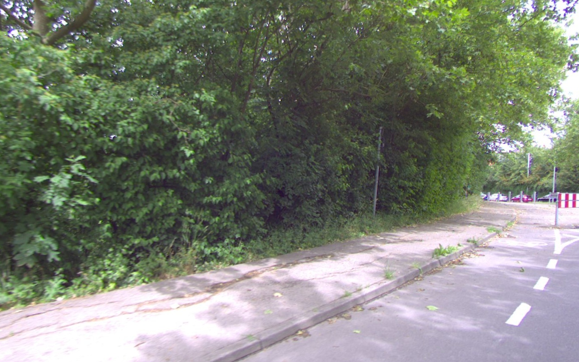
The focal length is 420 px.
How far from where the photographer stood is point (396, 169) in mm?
13189

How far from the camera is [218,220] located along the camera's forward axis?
6.79 metres

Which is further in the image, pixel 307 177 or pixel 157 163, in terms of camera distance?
pixel 307 177

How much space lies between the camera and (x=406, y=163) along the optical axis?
46.0 ft

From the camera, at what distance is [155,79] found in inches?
237

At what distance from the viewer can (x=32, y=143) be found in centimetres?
455

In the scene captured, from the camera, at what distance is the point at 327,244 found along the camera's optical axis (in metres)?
8.37

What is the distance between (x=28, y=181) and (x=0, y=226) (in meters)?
0.59

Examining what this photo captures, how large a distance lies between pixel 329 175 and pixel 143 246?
479 centimetres

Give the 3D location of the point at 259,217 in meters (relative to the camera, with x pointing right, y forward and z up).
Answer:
(-0.60, 8.29, -0.69)

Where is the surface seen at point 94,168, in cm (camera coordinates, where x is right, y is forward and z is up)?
(-244, 507, 16)

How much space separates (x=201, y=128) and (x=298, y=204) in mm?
3748

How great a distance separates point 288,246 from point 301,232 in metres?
2.07

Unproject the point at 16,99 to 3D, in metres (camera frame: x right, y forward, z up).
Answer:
(-3.04, 4.42, 0.88)

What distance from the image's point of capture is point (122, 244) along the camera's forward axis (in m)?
5.65

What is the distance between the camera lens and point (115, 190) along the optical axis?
18.3 feet

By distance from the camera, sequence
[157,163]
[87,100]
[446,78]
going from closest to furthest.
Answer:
[87,100] → [157,163] → [446,78]

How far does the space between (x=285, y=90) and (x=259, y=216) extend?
274 centimetres

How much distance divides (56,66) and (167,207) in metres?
2.33

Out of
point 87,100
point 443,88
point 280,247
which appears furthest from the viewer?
point 443,88

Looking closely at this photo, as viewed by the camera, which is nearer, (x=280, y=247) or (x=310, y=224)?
(x=280, y=247)

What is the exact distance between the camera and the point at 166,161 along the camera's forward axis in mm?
6192
